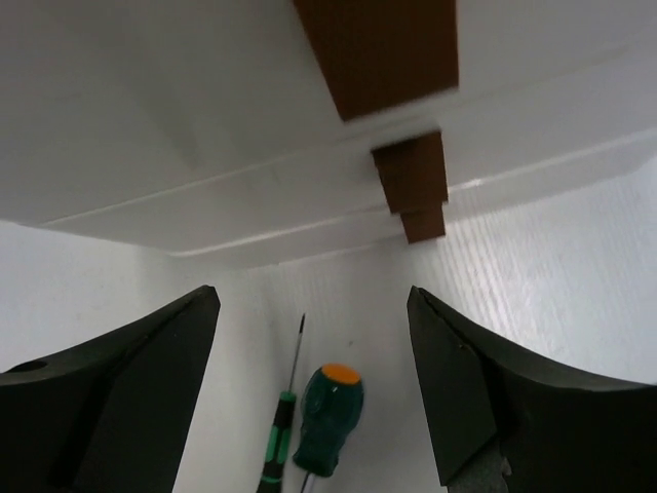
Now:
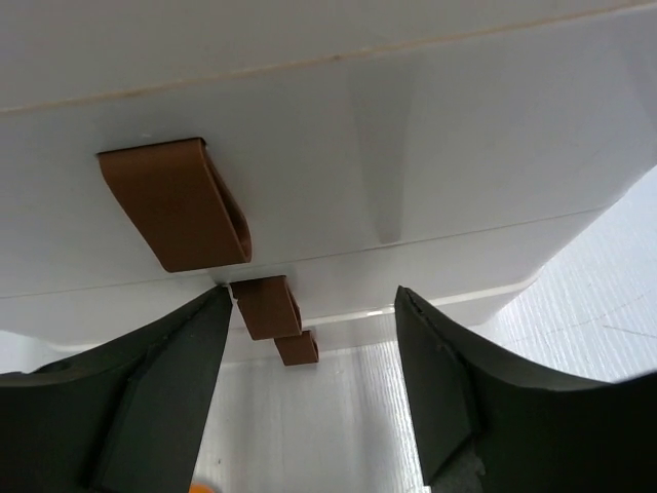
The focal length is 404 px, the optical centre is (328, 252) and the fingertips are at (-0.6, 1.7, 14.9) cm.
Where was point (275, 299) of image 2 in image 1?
[424, 165]
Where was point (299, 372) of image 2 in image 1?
[421, 249]
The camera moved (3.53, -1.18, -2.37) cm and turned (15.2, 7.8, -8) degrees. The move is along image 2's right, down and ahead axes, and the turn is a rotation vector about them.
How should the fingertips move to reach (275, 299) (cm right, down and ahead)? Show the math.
In image 1: (424, 165)
Lens distortion: small
With the camera's turn undone = (424, 165) rotated by (-15.2, -7.8, 8) degrees = (369, 284)
Disparity in x = 369 - 275 = 94 px
Pixels from centre = 369 - 328 = 41 px
Depth = (focal length * move right - pixels from centre * move ahead) / disparity = (404 * 3.53 - 41 * (-2.37)) / 94 = (1426.12 - (-97.17)) / 94 = 1523.29 / 94 = 16.2 cm
Right of the camera = (x - centre x) * depth / focal length = (275 - 328) * 16.2 / 404 = -2.1 cm
Down from the camera = (y - centre y) * depth / focal length = (299 - 252) * 16.2 / 404 = 1.9 cm
From the fingertips = (right, down, depth) - fingertips = (-2.1, 1.9, 16.2) - (-0.6, 1.7, 14.9) = (-1.5, 0.2, 1.3) cm
Between the fingers? maybe
